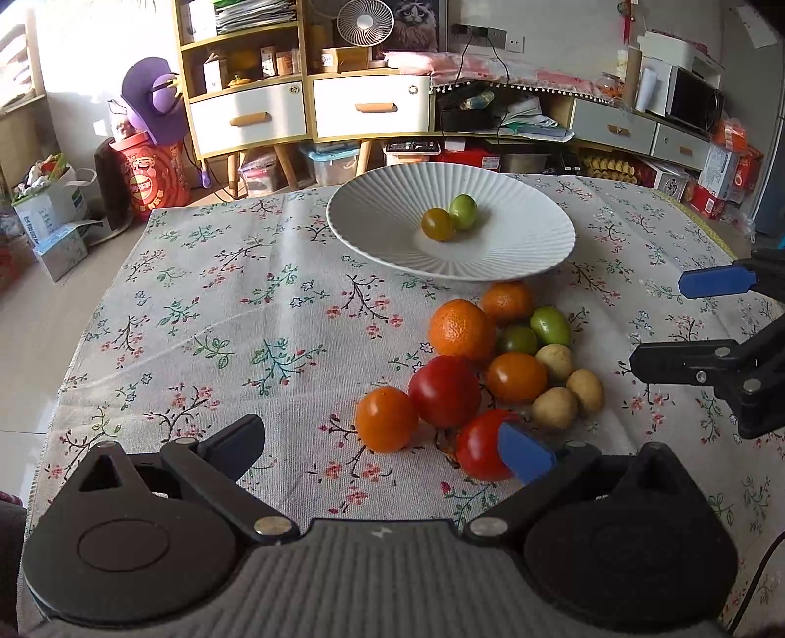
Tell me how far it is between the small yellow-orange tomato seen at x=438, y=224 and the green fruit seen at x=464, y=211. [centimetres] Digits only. 3.3
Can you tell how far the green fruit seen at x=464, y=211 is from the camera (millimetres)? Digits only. 309
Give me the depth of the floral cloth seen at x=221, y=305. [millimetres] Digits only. 266
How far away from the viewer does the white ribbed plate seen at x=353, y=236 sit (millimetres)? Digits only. 269
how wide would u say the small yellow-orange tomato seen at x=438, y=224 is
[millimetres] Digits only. 28
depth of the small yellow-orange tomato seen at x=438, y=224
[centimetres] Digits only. 29.8
